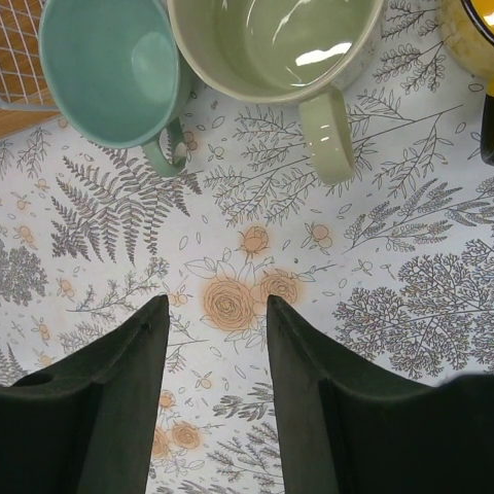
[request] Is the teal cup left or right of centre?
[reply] left
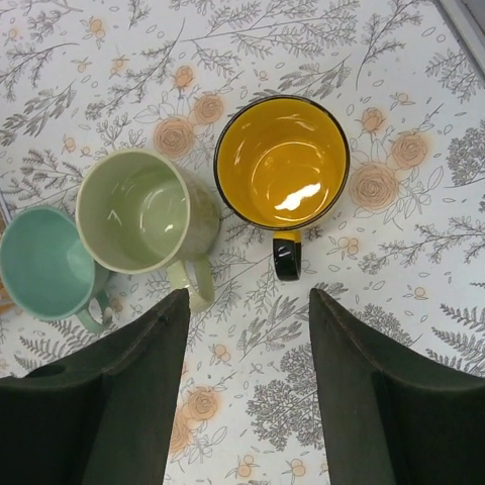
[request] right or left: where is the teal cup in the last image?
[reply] left
